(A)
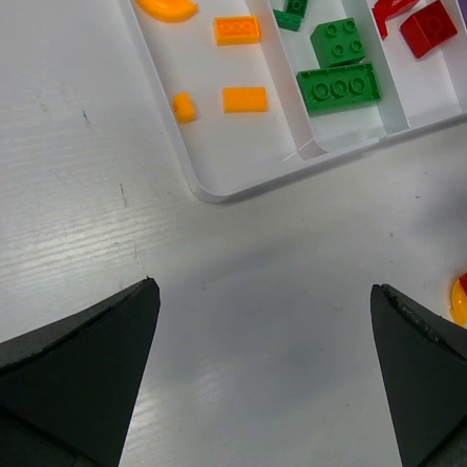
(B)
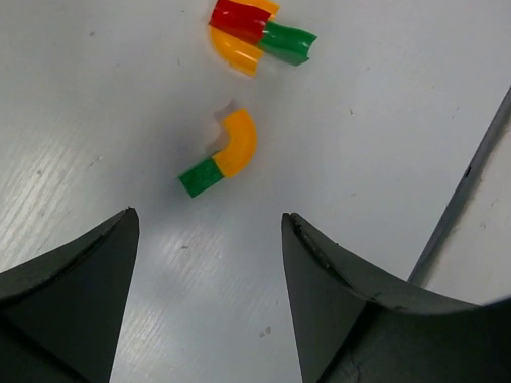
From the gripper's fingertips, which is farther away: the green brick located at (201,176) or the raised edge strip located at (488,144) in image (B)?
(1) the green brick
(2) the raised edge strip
(2)
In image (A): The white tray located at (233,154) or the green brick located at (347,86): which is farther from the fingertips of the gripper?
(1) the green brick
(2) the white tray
(1)
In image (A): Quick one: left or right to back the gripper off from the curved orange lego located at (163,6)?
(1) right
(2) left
(1)
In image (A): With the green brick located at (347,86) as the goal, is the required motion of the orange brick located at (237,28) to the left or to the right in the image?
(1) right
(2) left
(1)
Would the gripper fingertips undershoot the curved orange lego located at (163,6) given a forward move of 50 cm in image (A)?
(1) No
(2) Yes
(1)
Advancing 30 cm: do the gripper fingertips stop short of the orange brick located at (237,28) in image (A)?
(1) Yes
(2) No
(2)
